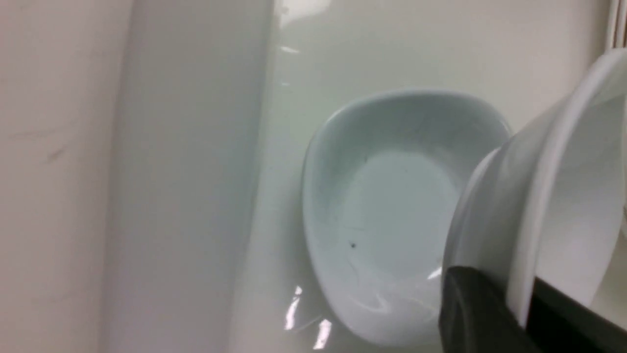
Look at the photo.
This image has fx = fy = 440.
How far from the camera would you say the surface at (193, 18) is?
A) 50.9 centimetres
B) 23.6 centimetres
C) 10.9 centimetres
B
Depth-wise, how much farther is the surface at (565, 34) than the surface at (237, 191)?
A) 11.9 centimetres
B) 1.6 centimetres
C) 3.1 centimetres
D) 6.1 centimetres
D
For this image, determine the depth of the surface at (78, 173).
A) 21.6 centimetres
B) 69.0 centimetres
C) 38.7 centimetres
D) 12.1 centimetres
A
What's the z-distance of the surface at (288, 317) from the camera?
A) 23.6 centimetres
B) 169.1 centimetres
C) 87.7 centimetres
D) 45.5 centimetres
A
